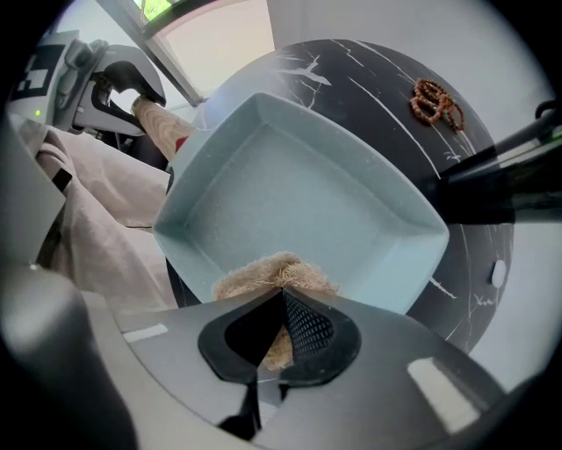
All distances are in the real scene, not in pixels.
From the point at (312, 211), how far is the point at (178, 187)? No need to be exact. 0.12 meters
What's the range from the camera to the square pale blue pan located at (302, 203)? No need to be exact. 0.11 meters
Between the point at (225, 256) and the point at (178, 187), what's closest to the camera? the point at (178, 187)
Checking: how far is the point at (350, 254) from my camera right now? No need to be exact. 0.11 meters
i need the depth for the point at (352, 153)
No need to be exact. 0.09 meters
